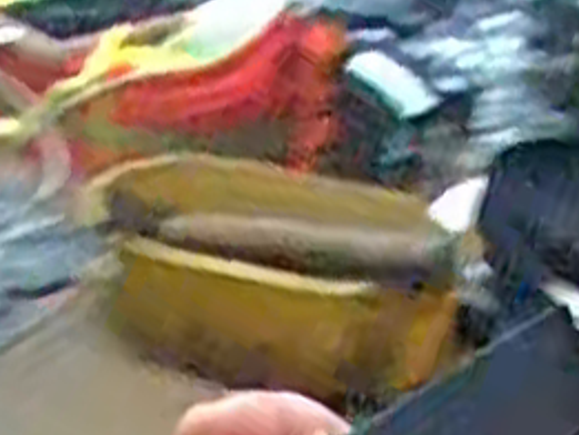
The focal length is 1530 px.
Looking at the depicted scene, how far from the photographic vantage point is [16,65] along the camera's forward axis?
0.877 m

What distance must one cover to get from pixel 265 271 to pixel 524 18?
0.293 metres

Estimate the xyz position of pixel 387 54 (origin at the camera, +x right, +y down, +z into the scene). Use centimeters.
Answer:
(6.0, -10.1, 95.4)

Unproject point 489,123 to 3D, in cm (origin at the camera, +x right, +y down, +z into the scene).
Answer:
(12.8, -6.0, 99.0)

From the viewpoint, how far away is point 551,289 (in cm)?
77.0

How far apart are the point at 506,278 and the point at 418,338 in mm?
77

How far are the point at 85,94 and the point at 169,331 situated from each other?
20.9cm

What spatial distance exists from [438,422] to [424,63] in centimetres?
30.1

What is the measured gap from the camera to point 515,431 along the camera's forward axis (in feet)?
2.369

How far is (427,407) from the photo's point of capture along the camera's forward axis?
724 mm

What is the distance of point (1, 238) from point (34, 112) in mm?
442

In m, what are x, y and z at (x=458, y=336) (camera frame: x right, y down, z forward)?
(0.077, 0.054, 0.703)

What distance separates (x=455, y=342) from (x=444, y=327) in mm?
12

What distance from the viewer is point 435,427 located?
2.395 ft

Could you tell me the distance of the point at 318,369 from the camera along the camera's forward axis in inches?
28.69

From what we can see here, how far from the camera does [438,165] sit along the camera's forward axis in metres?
1.007

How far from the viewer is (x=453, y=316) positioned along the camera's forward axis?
27.60 inches

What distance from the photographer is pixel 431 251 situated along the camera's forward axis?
71.2 centimetres
